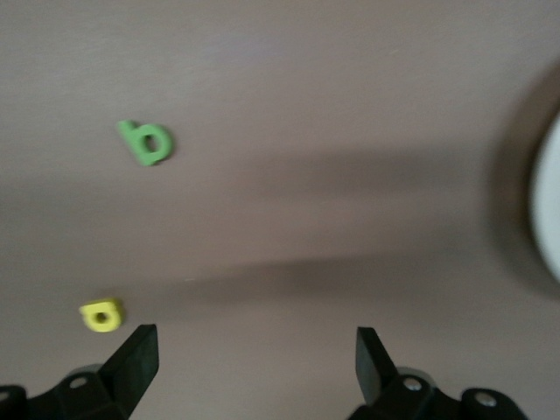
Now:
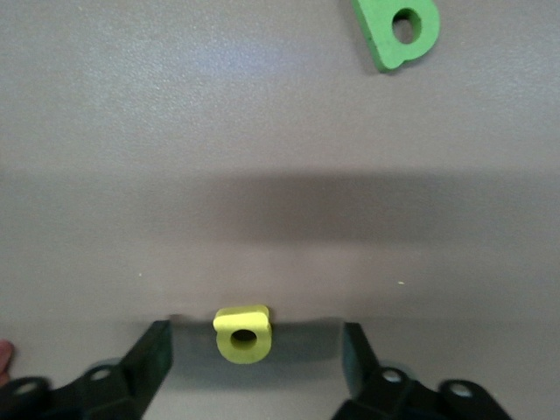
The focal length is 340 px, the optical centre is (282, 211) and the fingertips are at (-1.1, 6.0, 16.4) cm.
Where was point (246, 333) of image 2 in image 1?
[104, 314]
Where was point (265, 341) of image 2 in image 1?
[113, 318]
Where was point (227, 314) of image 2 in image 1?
[87, 304]
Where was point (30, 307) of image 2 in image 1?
out of view
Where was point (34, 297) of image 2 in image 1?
out of view
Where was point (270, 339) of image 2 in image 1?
[120, 316]
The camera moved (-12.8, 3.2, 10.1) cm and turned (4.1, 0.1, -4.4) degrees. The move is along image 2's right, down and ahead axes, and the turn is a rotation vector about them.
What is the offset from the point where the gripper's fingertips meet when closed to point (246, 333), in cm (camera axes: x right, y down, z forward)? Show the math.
Same point in image 1: (104, 314)
Lens distortion: small
Without the rotation = (104, 314) rotated by (-4.1, -0.1, 4.4) degrees = (91, 327)
Shift in x = 91 − 246 = -155 px
Pixels from centre = 91 − 282 = -191 px
Depth = (focal length × move right − pixels from centre × move ahead) ÷ shift = (340 × (-12.8) − (-191) × 10.1) ÷ (-155) = (-4352 − (-1929.1)) ÷ (-155) = -2422.9 ÷ (-155) = 15.6 cm
Right of the camera = (x − centre x) × depth ÷ focal length = (246 − 282) × 15.6 ÷ 340 = -1.7 cm
Down from the camera = (y − centre y) × depth ÷ focal length = (333 − 211) × 15.6 ÷ 340 = 5.6 cm
Offset = (right, down, depth) − fingertips = (-1.7, 5.6, 15.6) − (-1.1, 6.0, 16.4) = (-0.6, -0.4, -0.8) cm
If I closed now, would that point be between the fingertips? yes
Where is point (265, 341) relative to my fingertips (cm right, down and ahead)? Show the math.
Same point in image 1: (113, 318)
Lens distortion: small
Without the rotation = (113, 318) rotated by (-4.1, -0.1, 4.4) degrees = (99, 332)
Shift in x = 99 − 265 = -166 px
Pixels from centre = 99 − 282 = -183 px
Depth = (focal length × move right − pixels from centre × move ahead) ÷ shift = (340 × (-12.8) − (-183) × 10.1) ÷ (-166) = (-4352 − (-1848.3)) ÷ (-166) = -2503.7 ÷ (-166) = 15.1 cm
Right of the camera = (x − centre x) × depth ÷ focal length = (265 − 282) × 15.1 ÷ 340 = -0.8 cm
Down from the camera = (y − centre y) × depth ÷ focal length = (341 − 211) × 15.1 ÷ 340 = 5.8 cm
Offset = (right, down, depth) − fingertips = (-0.8, 5.8, 15.1) − (-1.1, 6.0, 16.4) = (0.3, -0.2, -1.3) cm
If I closed now, would that point be between the fingertips? yes
